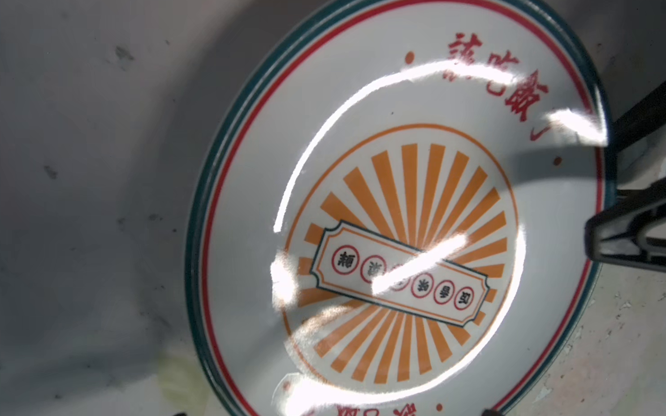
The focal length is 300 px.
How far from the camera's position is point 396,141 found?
116 mm

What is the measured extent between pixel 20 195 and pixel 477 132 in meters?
0.152

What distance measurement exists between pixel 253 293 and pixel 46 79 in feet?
0.262

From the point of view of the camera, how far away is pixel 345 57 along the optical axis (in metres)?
0.101

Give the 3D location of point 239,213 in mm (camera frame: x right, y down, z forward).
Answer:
(-31, 3, 101)

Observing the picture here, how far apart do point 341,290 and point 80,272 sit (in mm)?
88

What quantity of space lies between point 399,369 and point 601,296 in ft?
0.469

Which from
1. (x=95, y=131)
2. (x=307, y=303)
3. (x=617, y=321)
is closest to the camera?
(x=95, y=131)

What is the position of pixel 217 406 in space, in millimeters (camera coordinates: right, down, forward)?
(-47, 76, 115)

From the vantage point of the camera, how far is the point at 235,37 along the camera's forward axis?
0.095m

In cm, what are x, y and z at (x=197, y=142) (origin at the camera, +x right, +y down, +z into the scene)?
(-4.2, -1.8, 9.7)

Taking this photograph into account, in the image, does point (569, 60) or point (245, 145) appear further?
point (569, 60)

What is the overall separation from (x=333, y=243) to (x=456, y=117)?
0.066 metres

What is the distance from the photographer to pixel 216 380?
0.103 m

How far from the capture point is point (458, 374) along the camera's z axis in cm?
14.3

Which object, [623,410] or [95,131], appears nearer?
[95,131]

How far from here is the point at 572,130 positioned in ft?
0.441

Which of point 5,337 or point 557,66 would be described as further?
point 557,66

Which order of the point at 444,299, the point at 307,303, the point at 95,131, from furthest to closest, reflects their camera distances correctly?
the point at 444,299 → the point at 307,303 → the point at 95,131

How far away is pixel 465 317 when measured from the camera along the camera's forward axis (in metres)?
0.141

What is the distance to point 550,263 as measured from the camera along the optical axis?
0.478ft

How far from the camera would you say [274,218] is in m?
0.106

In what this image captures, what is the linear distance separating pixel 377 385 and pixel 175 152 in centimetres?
12.0
